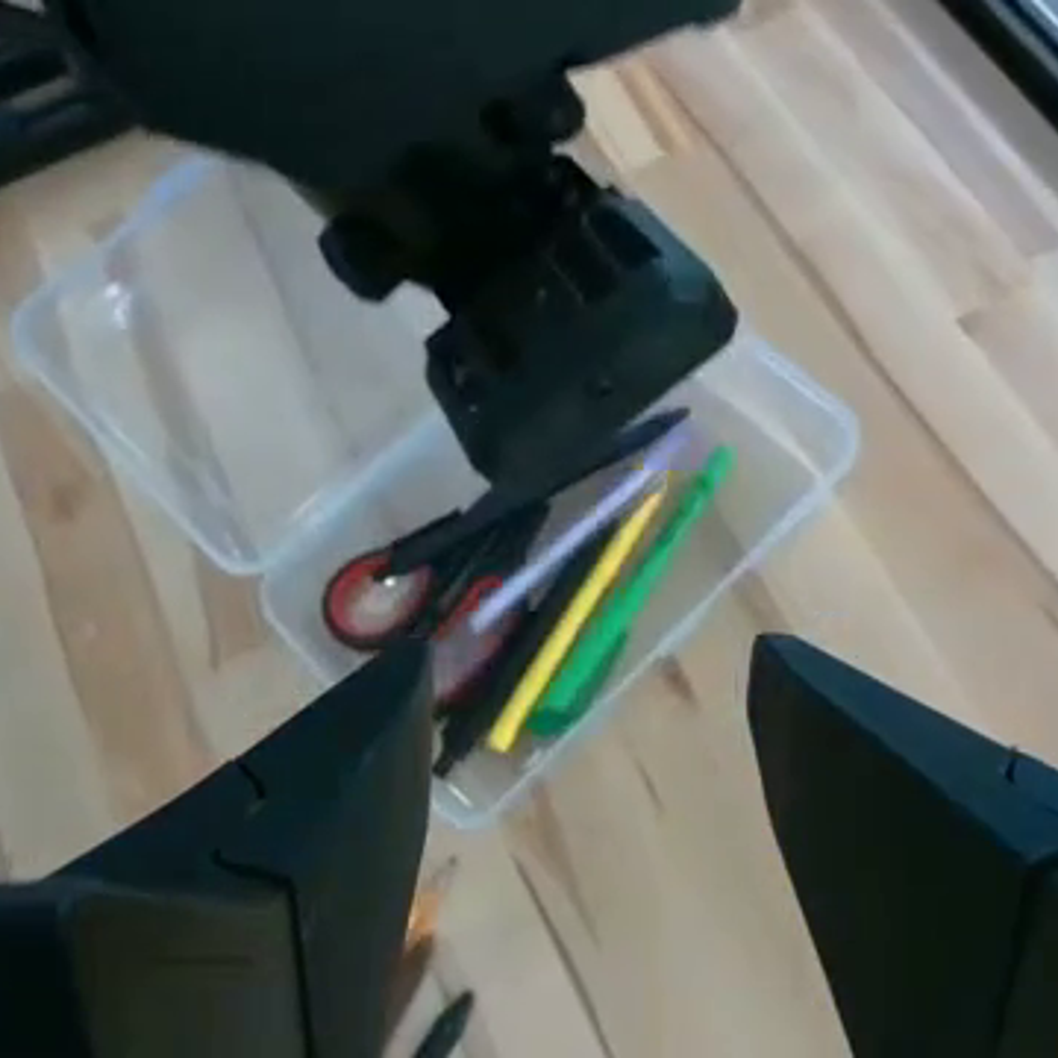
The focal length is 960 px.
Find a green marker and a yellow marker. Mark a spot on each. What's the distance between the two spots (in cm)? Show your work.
Green marker: at (568, 695), depth ≈ 35.4 cm
Yellow marker: at (633, 527), depth ≈ 37.5 cm
Offset in the image plane ≈ 6.7 cm
Depth offset = 37.5 − 35.4 = 2.1 cm
Total distance = √(offset in the image plane² + depth offset²) = √(6.7² + 2.1²) = 7.0 cm
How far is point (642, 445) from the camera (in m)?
0.392
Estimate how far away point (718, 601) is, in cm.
37.4
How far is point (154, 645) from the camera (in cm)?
38.7
